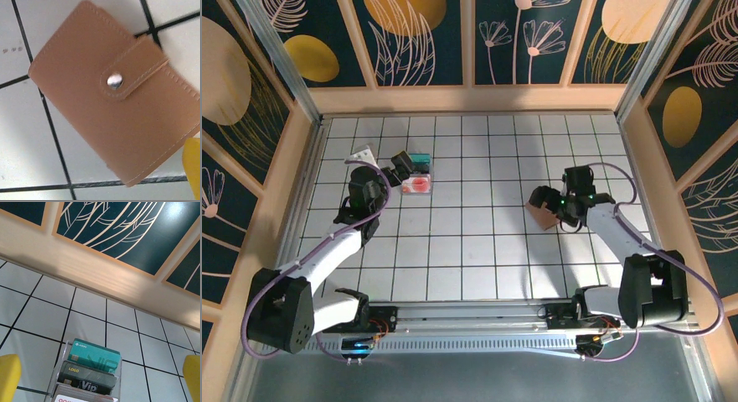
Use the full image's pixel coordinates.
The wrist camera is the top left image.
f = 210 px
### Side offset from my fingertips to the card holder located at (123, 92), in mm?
29 mm right

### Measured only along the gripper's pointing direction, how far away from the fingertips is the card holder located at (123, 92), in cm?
4.2 cm

